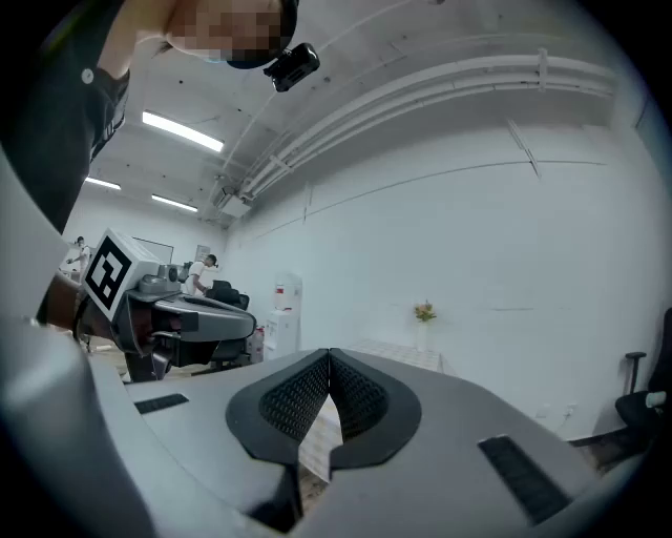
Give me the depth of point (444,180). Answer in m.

It's roughly 0.996 metres from the lens.

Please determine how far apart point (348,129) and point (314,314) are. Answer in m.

Around 1.980 metres, point to point.

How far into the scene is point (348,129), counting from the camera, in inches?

Its depth is about 53.3 inches.

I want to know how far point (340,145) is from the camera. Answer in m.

1.760 metres, roughly.

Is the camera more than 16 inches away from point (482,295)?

yes

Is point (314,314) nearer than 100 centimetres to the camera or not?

no

